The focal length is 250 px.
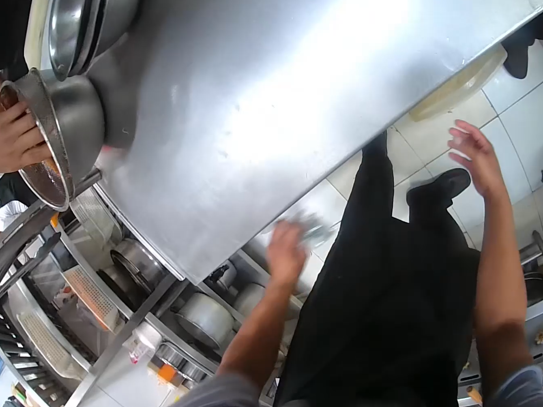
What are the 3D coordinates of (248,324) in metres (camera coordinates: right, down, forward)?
(-0.048, 0.230, 0.438)

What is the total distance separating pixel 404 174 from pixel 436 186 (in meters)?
0.145

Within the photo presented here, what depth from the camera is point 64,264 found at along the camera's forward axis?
0.817 m

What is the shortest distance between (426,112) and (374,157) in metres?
0.319

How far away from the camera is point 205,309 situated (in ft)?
3.522

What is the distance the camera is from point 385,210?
0.714 metres

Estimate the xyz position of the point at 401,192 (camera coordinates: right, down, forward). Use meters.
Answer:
(0.545, -0.054, 0.956)

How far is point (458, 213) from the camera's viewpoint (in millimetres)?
1103

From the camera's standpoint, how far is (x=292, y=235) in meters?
0.500

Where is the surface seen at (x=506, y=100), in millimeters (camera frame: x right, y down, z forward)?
(843, -411, 548)

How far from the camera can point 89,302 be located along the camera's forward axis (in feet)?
2.488

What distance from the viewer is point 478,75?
377 mm

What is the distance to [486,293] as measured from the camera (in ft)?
0.872

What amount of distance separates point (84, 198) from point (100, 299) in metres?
0.549

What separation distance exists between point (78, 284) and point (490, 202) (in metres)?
1.327

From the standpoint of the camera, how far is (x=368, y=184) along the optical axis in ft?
2.514
